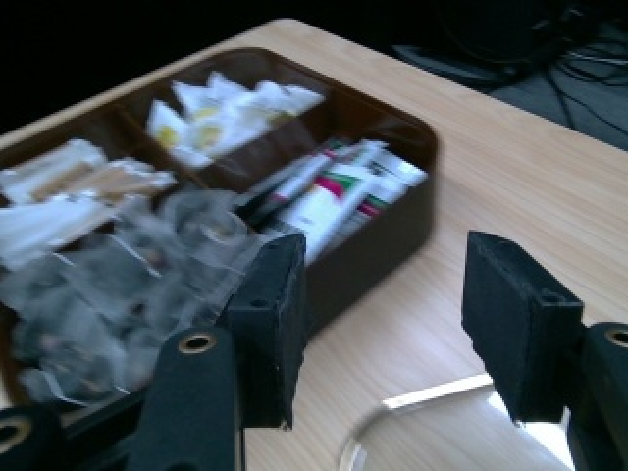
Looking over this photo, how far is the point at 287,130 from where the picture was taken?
31.9cm

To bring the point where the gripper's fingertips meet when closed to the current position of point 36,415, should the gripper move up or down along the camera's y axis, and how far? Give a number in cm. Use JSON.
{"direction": "down", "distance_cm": 1.7}

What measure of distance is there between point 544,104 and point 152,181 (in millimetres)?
1515

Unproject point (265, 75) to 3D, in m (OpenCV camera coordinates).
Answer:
(-0.042, -0.142, 0.382)

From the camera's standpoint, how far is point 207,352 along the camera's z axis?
6.6 cm

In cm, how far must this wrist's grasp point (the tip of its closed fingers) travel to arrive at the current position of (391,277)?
15.9

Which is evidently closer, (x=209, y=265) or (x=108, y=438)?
(x=108, y=438)

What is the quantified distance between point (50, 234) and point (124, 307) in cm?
8.6

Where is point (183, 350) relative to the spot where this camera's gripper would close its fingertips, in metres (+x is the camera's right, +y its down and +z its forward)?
(-0.038, 0.011, -0.044)

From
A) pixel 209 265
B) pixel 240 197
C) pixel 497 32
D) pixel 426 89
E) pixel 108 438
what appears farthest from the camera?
pixel 497 32

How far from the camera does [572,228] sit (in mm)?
266

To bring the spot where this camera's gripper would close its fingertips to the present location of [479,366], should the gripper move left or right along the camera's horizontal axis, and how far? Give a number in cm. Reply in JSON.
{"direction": "right", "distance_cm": 6.9}

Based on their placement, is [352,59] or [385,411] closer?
[385,411]

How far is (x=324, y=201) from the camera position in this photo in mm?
256

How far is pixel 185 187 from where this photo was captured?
286 mm

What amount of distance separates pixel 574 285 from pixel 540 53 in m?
1.593

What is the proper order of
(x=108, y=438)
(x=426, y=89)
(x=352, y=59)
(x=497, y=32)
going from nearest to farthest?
(x=108, y=438) → (x=426, y=89) → (x=352, y=59) → (x=497, y=32)

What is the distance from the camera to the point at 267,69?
379 mm

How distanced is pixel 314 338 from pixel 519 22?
1.502 m

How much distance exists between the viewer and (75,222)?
0.272m

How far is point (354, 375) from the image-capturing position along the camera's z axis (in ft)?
0.748

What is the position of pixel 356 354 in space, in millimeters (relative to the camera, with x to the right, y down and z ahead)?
(24, 66, 236)

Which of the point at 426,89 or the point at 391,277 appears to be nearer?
the point at 391,277

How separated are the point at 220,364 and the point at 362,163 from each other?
0.223m

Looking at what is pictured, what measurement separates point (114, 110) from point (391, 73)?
0.867ft

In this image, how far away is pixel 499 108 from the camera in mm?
368

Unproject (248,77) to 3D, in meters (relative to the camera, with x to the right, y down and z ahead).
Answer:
(-0.059, -0.144, 0.393)
